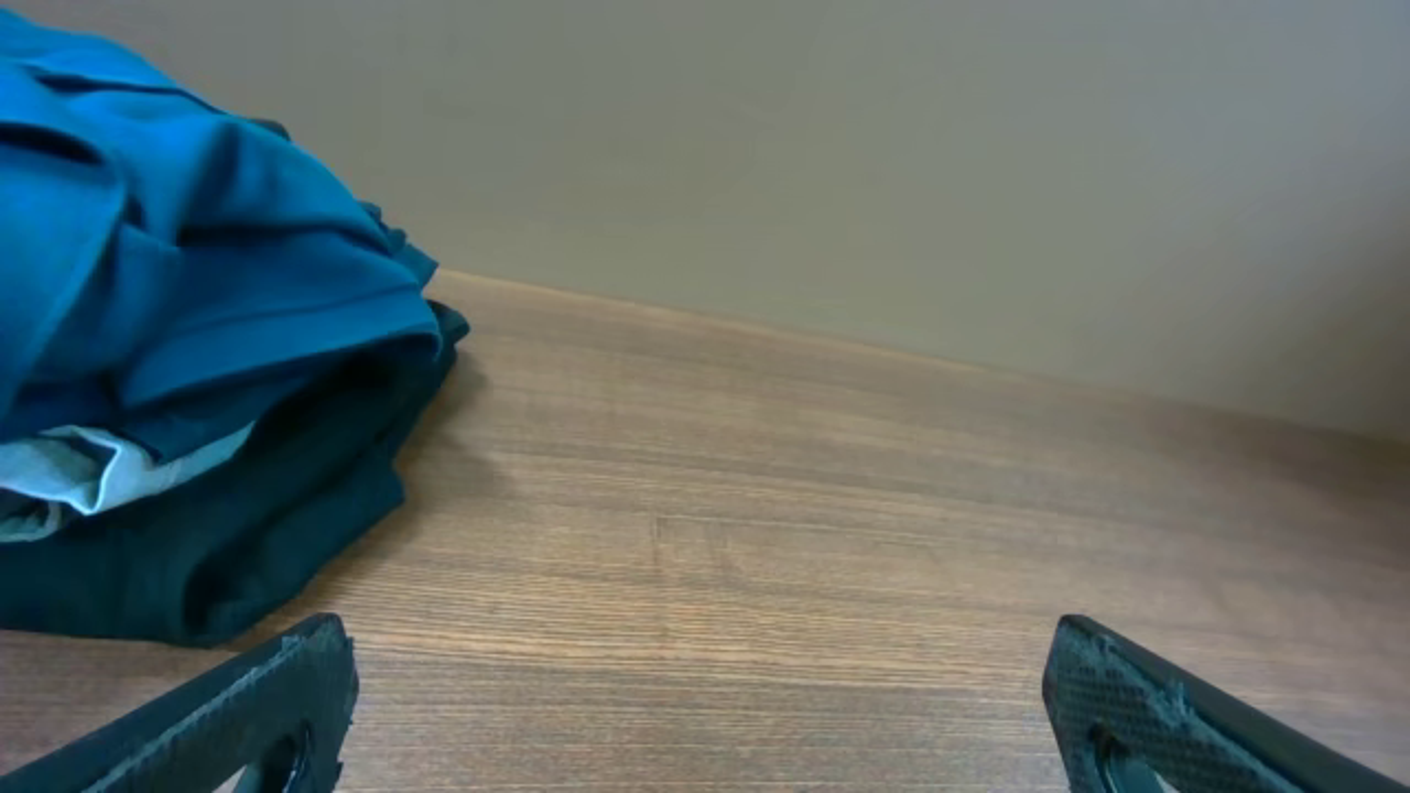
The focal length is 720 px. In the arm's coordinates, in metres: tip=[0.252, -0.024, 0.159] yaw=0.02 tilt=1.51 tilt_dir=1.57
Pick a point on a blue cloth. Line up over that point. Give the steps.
Blue cloth: pixel (203, 272)
Spot straight below the gripper: below the picture
Error right in the picture ≈ -0.168 m
Error up in the picture ≈ 0.170 m
Picture right, in the arm's axes = (cos(yaw), sin(yaw)) = (cos(0.02), sin(0.02)) = (1.000, 0.020)
Picture up, in the arm's axes = (-sin(yaw), cos(yaw)) = (-0.020, 1.000)
Move = error right × picture right + error up × picture up = -0.168 × (1.000, 0.020) + 0.170 × (-0.020, 1.000) = (-0.171, 0.167) m
Goal = tip + move = (0.252, -0.024) + (-0.171, 0.167) = (0.081, 0.143) m
Distance to move = √((-0.171)² + 0.167²) = 0.239 m
Lined up already (within 0.02 m)? 0.239 ≥ 0.02, so no
